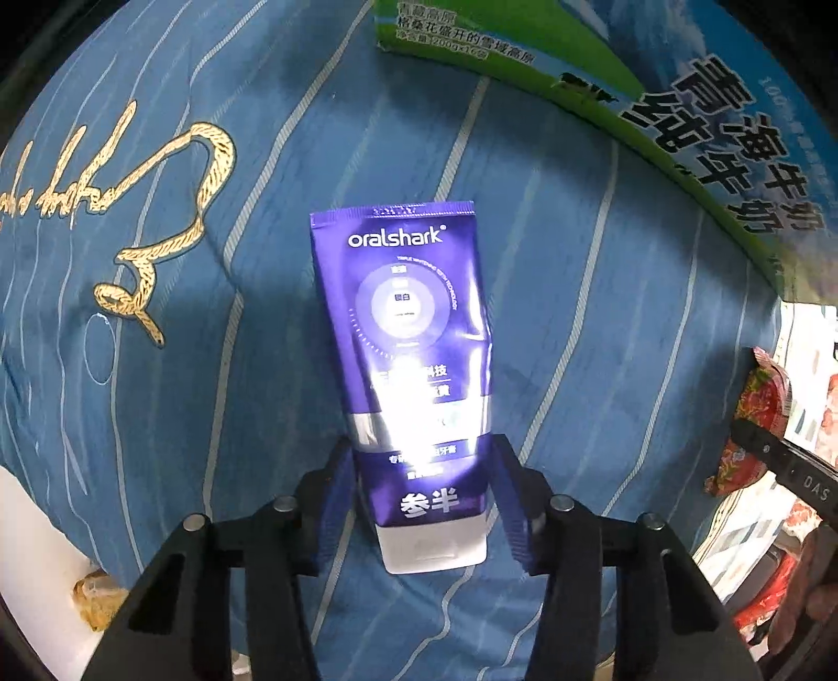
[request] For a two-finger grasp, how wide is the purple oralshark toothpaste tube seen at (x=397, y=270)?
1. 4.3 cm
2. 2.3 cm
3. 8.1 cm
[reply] 1
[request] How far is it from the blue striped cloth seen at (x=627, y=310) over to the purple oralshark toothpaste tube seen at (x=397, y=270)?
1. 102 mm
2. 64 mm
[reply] 1
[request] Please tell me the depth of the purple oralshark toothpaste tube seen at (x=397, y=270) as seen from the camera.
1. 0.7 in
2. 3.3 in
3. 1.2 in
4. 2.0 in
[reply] 2
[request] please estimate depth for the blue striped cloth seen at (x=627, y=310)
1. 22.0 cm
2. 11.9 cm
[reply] 2
